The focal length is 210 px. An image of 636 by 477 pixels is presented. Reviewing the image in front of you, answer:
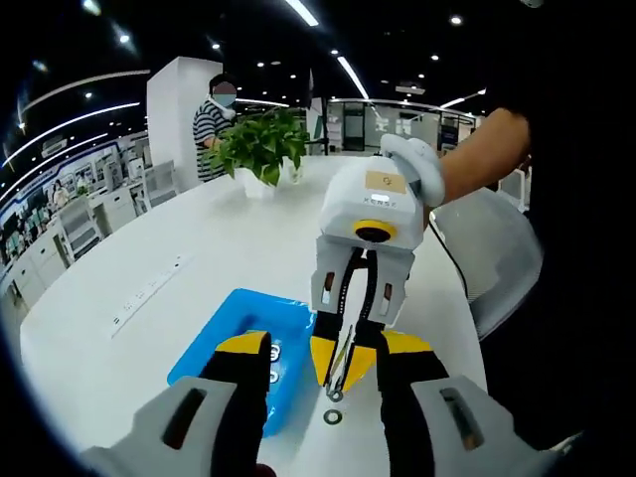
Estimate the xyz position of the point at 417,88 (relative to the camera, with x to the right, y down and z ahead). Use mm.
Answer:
(2493, -3922, 4010)

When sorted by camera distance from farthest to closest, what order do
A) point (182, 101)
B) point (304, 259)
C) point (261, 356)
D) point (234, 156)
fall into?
point (182, 101)
point (234, 156)
point (304, 259)
point (261, 356)

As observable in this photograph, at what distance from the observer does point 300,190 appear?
0.845m

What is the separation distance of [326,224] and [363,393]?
0.192m

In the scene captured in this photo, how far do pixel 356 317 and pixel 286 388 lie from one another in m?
0.154

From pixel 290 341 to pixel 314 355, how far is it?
0.111 metres

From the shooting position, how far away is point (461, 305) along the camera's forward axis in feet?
0.931

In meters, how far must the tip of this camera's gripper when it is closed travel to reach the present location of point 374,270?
0.075

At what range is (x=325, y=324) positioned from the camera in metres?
0.159

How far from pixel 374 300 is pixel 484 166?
0.684ft

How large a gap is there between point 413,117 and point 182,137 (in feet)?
18.139

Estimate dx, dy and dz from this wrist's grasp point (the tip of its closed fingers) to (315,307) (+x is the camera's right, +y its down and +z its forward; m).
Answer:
(-0.009, -0.003, 0.049)

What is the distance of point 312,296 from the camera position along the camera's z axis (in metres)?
0.168

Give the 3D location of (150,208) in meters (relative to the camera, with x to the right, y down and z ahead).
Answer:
(-1.887, -0.342, 1.718)

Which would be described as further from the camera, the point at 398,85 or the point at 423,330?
the point at 398,85

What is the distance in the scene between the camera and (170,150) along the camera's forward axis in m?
2.333

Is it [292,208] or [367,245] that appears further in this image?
[292,208]

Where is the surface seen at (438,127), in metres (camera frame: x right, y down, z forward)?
(3.193, -3.061, 4.515)

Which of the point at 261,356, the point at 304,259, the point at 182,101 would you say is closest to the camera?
the point at 261,356

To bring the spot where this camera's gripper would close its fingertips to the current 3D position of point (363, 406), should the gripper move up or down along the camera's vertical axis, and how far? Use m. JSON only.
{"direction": "down", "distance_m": 0.122}

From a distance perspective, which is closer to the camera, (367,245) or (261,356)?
(261,356)

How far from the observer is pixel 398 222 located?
4.51 inches

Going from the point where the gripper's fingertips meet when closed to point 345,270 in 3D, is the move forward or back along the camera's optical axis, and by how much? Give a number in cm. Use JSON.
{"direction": "forward", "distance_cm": 5.7}

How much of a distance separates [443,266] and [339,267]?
0.315 metres

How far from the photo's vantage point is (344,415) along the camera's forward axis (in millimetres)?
162

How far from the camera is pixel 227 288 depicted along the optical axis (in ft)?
1.115

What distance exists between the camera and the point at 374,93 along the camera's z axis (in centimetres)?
466.9
